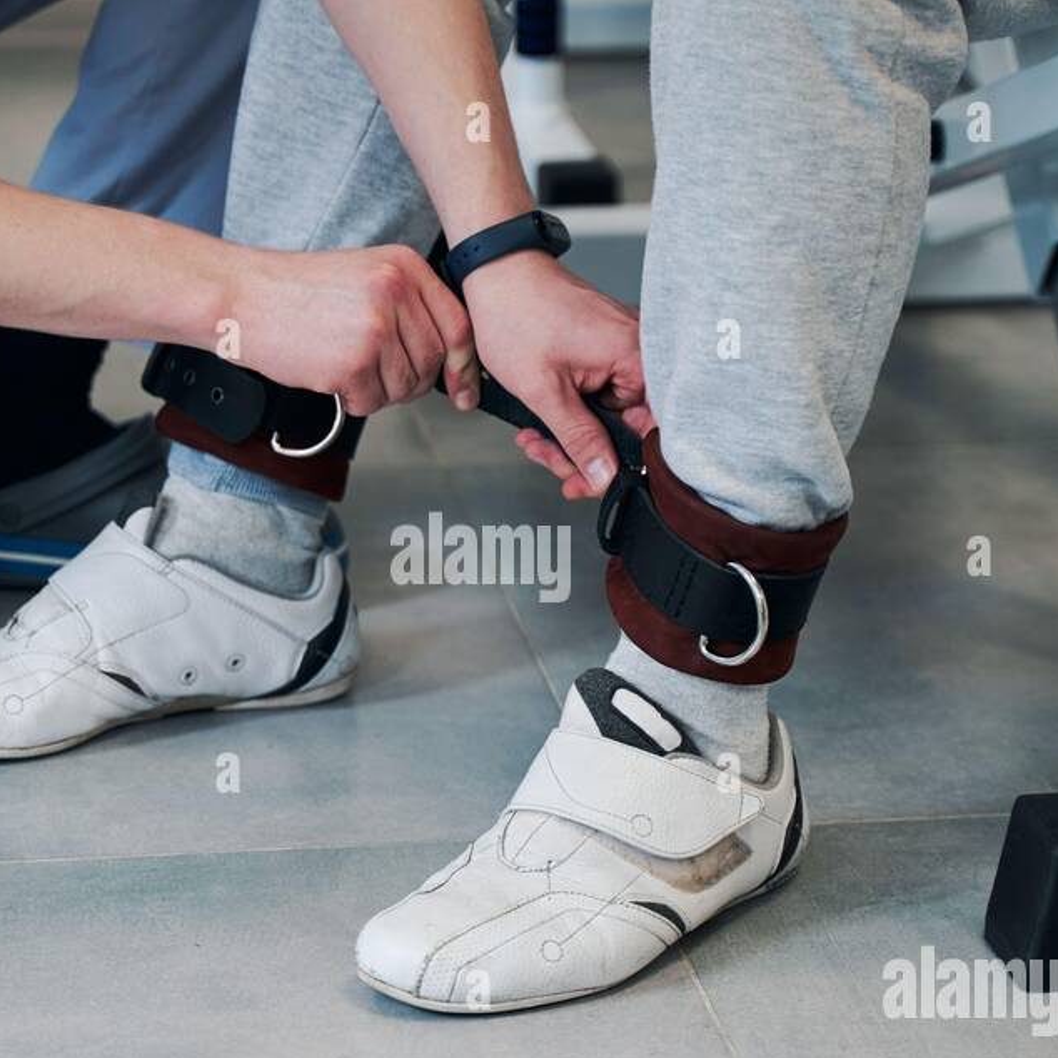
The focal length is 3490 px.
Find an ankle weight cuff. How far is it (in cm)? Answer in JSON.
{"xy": [706, 576], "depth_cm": 165.9}
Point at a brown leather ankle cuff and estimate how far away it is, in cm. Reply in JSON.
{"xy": [721, 551], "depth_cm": 165.6}
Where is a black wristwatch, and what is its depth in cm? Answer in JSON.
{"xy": [504, 242], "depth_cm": 175.5}
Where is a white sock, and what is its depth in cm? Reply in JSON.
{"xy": [239, 536], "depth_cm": 194.6}
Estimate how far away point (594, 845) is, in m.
1.73
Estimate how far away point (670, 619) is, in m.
1.69
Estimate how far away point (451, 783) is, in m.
1.93
